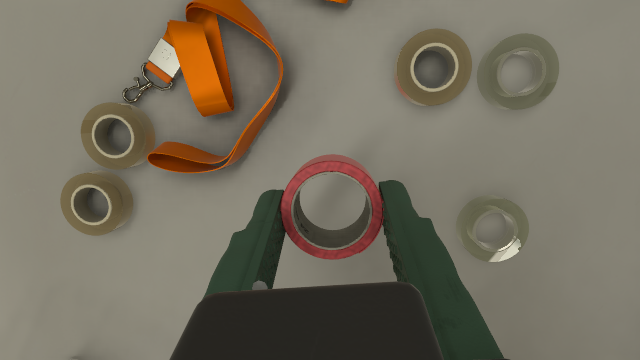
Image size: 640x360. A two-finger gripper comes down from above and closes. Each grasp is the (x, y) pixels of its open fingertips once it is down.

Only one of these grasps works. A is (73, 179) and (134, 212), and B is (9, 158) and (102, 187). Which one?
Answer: A

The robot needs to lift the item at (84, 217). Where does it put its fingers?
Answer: [[86, 168], [116, 234]]

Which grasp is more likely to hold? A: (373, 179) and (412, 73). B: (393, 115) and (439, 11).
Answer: B

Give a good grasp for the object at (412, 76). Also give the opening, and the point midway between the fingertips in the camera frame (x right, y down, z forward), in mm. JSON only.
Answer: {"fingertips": [[412, 32], [445, 106]], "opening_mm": 50, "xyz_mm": [69, -69, 224]}

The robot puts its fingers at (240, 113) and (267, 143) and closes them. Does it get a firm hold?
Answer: Yes

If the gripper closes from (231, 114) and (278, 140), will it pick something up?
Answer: Yes

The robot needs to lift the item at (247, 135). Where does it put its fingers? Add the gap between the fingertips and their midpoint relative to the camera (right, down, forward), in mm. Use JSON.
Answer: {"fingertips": [[239, 111], [274, 136]], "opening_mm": 27, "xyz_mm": [-41, -37, 235]}

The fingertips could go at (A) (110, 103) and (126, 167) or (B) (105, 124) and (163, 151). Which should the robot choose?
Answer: A

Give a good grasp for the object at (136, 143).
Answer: [[116, 97], [130, 172]]

